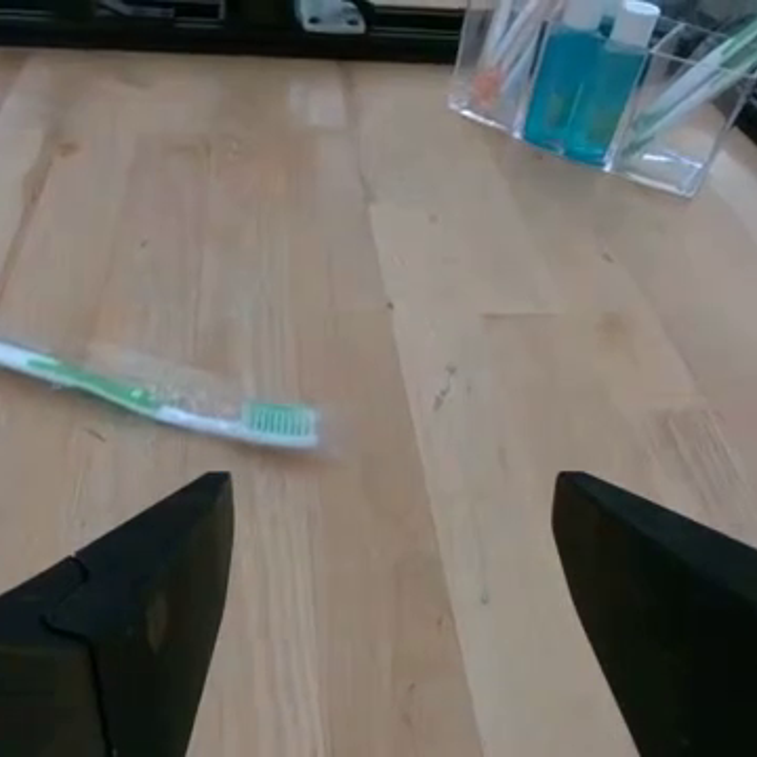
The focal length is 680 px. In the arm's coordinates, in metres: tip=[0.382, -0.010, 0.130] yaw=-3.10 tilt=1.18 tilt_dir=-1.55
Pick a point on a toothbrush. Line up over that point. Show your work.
Toothbrush: pixel (270, 423)
Spot straight below the gripper: below the image
Gap right in the image ≈ -0.029 m
Gap up in the image ≈ 0.122 m
Image right, in the arm's axes = (cos(yaw), sin(yaw)) = (cos(-3.10), sin(-3.10)) = (-0.999, -0.042)
Image up, in the arm's axes = (-sin(yaw), cos(yaw)) = (0.042, -0.999)
Move = gap right × image right + gap up × image up = -0.029 × (-0.999, -0.042) + 0.122 × (0.042, -0.999) = (0.034, -0.121) m
New position = tip + move = (0.382, -0.010) + (0.034, -0.121) = (0.416, -0.131) m
Distance to move = √(0.034² + (-0.121)²) = 0.126 m
Lined up already (within 0.02 m)? 0.126 ≥ 0.02, so no
